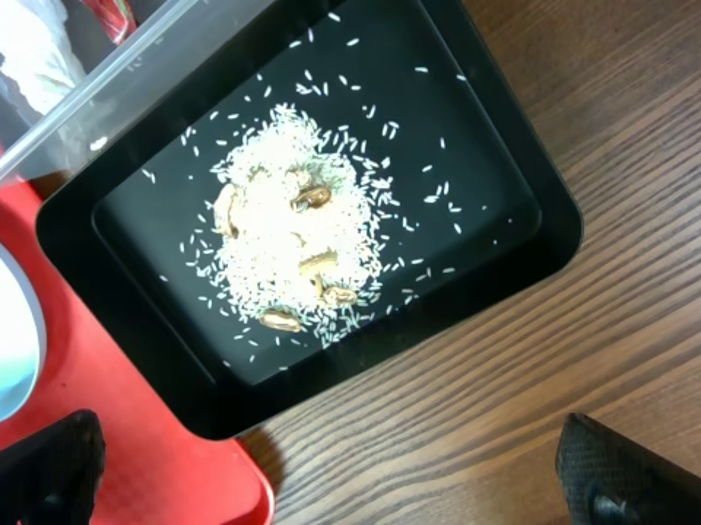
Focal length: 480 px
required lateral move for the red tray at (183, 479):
left
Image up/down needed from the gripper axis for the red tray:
down
